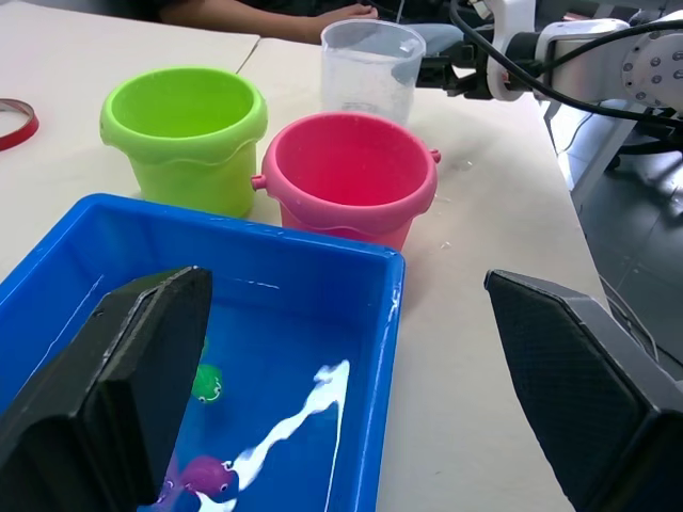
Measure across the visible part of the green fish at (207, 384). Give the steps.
Real span ≈ 1.9 cm
Endpoints: (203, 402), (213, 365)
Apparent span = √((213 - 203)² + (402 - 365)²) = 38 px
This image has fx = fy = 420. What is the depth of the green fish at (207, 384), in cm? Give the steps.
Distance from the camera = focal length × real span / apparent span = 420 × 1.9 / 38 = 21.0 cm
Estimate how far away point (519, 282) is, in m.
0.09
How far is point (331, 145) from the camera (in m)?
0.31
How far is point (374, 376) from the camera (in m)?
0.18
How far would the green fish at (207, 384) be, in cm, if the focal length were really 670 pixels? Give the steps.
Distance from the camera = focal length × real span / apparent span = 670 × 1.9 / 38 = 33.5 cm
